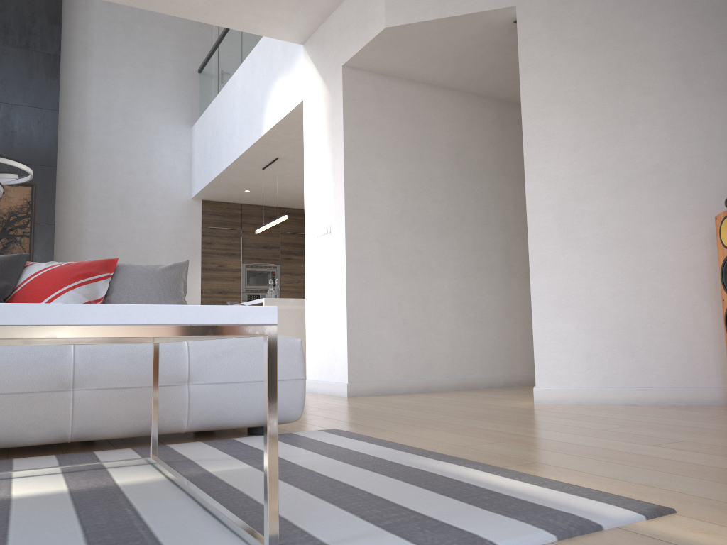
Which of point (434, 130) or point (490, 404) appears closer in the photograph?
point (490, 404)

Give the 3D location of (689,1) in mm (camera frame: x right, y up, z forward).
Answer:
(1925, 1602, 3715)

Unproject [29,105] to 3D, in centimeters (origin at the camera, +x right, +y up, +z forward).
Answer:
(-415, 208, 783)

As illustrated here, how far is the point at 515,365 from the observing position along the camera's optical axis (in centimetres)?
531

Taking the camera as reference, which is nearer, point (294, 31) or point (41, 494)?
point (41, 494)

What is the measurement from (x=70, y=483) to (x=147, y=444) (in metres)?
0.77

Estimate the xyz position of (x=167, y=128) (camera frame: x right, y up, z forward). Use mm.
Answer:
(-2790, 2053, 8947)

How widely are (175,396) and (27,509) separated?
984 mm

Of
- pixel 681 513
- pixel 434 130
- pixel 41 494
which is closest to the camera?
pixel 681 513

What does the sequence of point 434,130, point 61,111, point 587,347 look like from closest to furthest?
1. point 587,347
2. point 434,130
3. point 61,111

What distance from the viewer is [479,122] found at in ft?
17.8

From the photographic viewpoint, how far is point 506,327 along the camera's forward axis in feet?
17.4

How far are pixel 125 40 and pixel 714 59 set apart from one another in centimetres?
771

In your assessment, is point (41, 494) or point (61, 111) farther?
point (61, 111)

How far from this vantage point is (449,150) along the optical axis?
5.23 m

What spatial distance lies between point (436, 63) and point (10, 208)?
5616mm

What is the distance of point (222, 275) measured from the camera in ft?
29.8

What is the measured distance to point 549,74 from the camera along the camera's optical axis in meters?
3.91

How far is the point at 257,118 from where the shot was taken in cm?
654

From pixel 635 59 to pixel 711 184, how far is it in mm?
875

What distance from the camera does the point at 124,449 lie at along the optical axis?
7.56ft

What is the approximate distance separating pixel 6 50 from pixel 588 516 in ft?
28.6

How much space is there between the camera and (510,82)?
17.1ft
